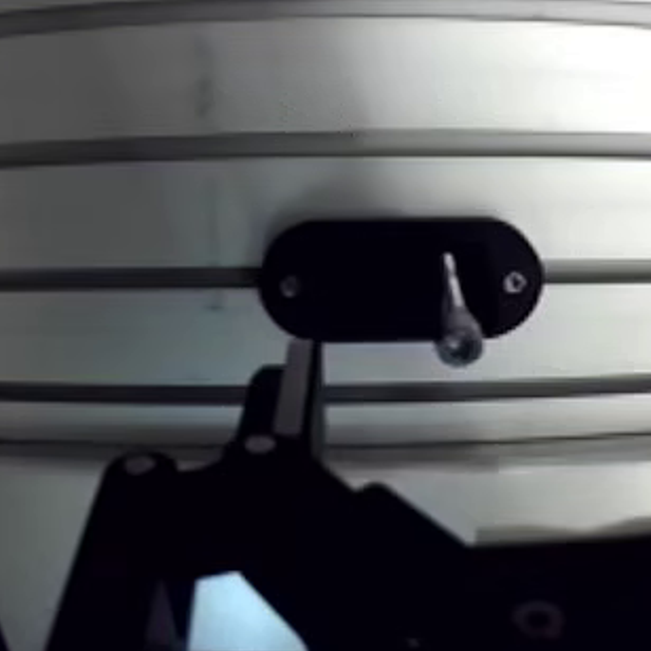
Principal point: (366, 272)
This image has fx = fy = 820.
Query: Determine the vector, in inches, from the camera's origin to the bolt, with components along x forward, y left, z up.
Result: [10.3, -1.1, -0.6]
